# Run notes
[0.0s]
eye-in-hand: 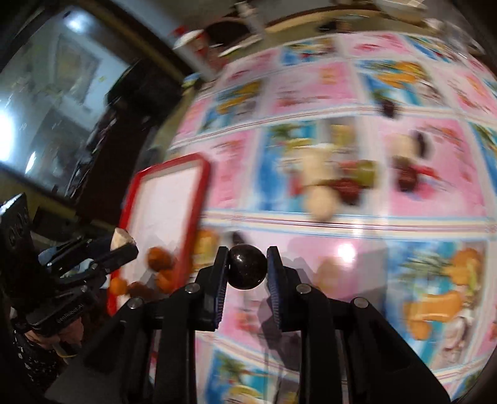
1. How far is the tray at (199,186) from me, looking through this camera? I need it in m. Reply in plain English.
The distance from the camera to the tray at (199,186) comes out to 0.239 metres.
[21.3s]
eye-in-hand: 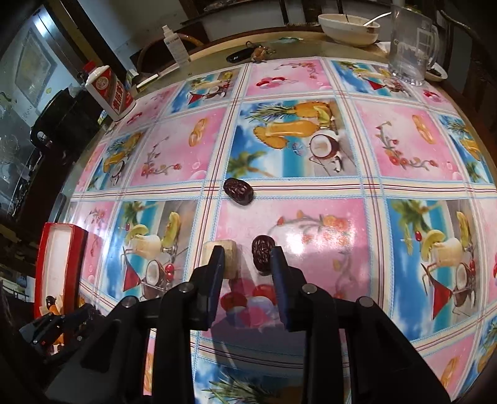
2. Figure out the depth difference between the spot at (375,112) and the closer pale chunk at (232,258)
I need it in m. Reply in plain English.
The depth offset of the spot at (375,112) relative to the pale chunk at (232,258) is 0.038 metres.
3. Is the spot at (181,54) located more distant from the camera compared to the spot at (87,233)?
Yep.
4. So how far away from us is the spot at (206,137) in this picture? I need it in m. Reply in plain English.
From the lens, the spot at (206,137) is about 0.221 metres away.
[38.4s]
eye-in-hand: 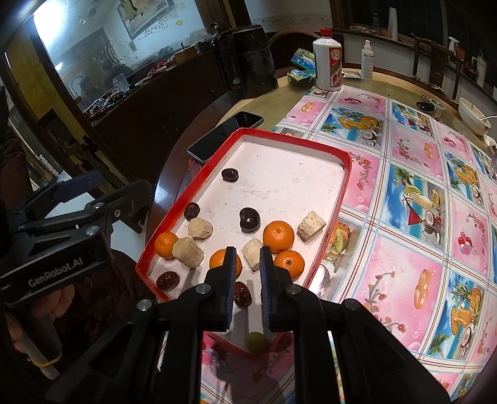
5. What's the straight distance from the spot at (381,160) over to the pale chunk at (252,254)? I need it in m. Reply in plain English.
The spot at (381,160) and the pale chunk at (252,254) are 0.269 metres apart.
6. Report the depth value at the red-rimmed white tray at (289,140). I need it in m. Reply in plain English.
The red-rimmed white tray at (289,140) sits 0.296 metres from the camera.
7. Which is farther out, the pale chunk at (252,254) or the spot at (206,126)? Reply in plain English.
As for the pale chunk at (252,254) and the spot at (206,126), the farther away is the spot at (206,126).
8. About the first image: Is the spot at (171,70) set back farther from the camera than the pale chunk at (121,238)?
Yep.
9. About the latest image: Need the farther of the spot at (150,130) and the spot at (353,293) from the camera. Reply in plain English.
In terms of distance to the camera, between the spot at (150,130) and the spot at (353,293) the larger belongs to the spot at (150,130).
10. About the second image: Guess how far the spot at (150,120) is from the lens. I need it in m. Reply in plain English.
The estimated depth of the spot at (150,120) from the camera is 0.298 metres.
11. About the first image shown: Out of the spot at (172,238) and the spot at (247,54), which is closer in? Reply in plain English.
Comparing how far the spot at (172,238) and the spot at (247,54) are from the camera, the nearer is the spot at (172,238).
